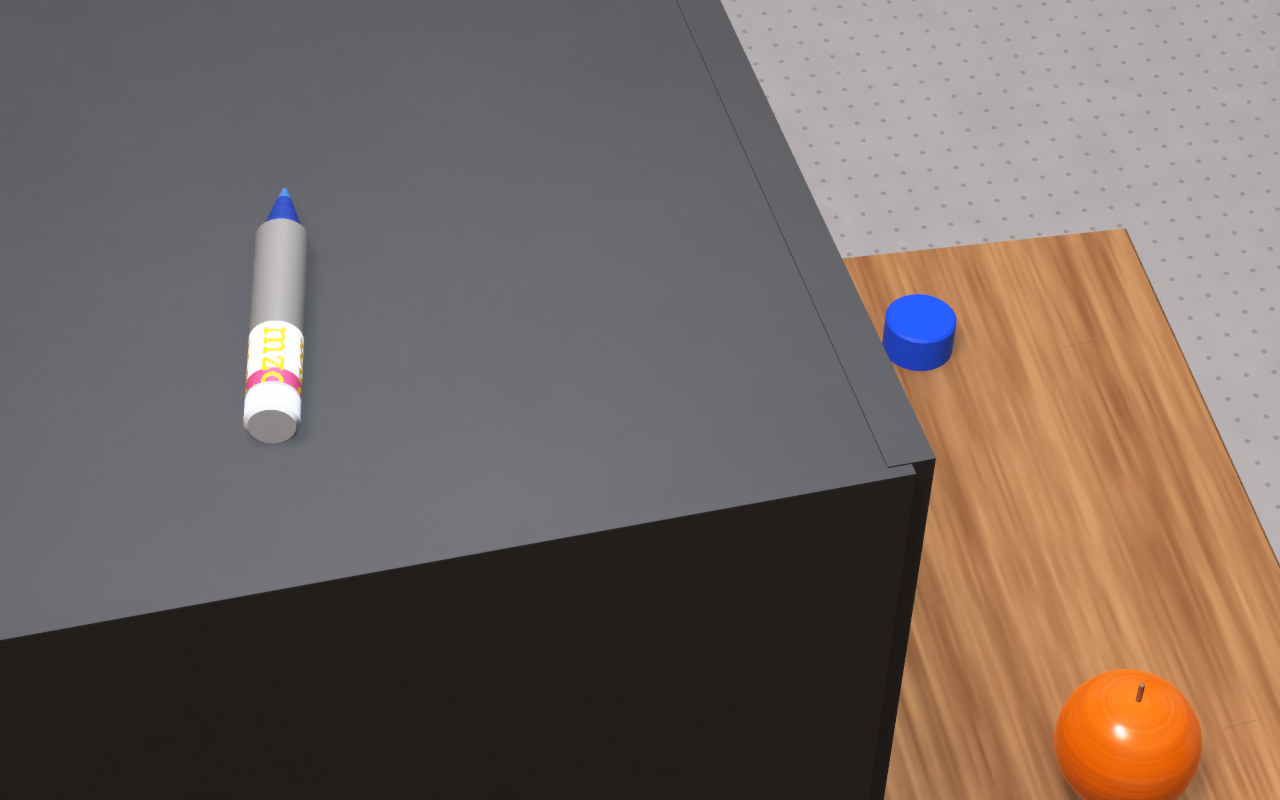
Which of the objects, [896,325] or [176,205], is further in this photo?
[896,325]

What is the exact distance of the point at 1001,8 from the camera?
3.136 metres

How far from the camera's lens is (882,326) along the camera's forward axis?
1.403m

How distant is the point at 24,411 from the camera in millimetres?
712

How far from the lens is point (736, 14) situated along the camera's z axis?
3.114m

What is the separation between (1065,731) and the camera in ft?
3.857

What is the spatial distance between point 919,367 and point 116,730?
2.431ft

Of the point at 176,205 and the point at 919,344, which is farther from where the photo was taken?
the point at 919,344

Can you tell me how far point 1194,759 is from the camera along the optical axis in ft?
3.837

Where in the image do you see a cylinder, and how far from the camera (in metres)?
[919, 332], 1.369 metres

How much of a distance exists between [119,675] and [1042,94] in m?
2.450

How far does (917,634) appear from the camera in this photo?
1263 millimetres

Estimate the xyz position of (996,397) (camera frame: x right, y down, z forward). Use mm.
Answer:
(174, -1, 1370)

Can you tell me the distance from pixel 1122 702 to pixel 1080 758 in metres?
0.029

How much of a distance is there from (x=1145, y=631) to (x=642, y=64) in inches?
21.40

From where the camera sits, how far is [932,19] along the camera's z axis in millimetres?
3118

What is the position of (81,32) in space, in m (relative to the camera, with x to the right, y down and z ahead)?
(-0.164, -0.108, 0.821)
